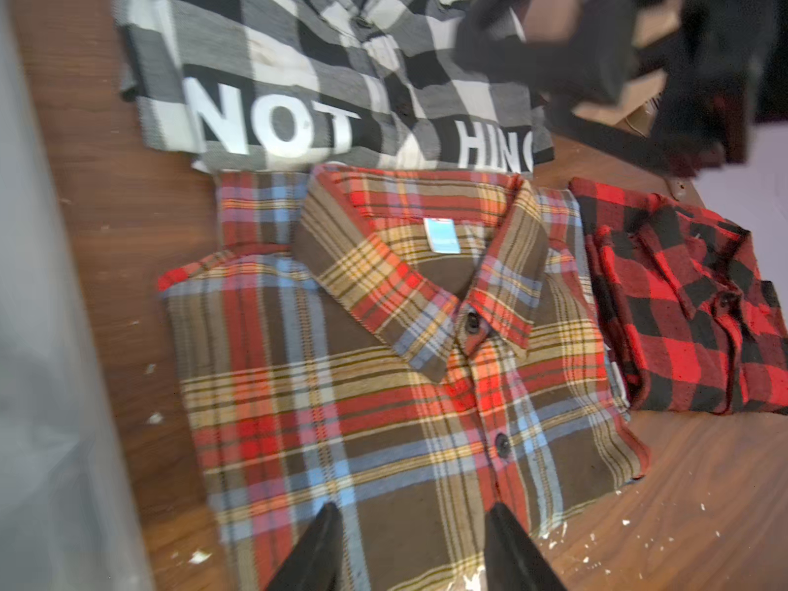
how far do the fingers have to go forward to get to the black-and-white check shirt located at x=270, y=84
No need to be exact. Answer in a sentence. The remaining forward travel before the fingers are even with the black-and-white check shirt located at x=270, y=84 is 17 centimetres.
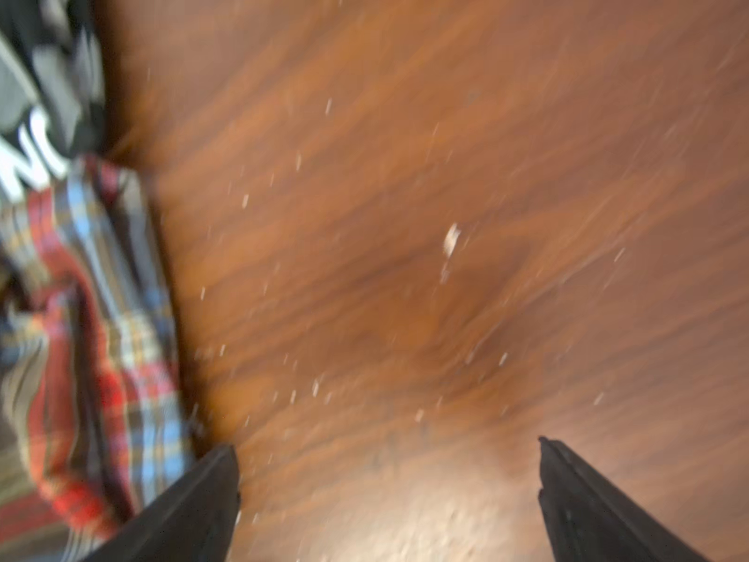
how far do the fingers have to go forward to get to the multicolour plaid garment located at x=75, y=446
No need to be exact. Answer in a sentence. The remaining forward travel before the fingers are even with the multicolour plaid garment located at x=75, y=446 is 4 centimetres.
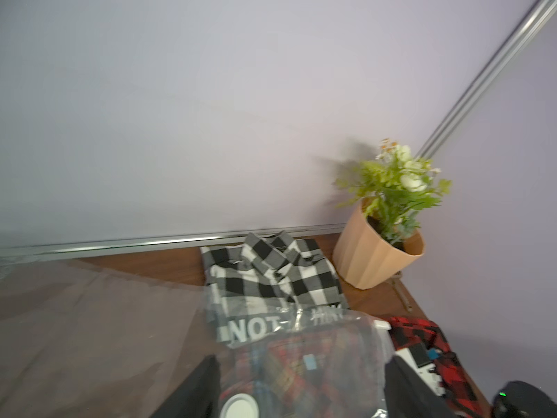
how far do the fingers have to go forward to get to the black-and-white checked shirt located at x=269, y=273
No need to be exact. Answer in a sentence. The remaining forward travel before the fingers are even with the black-and-white checked shirt located at x=269, y=273 is 37 centimetres.
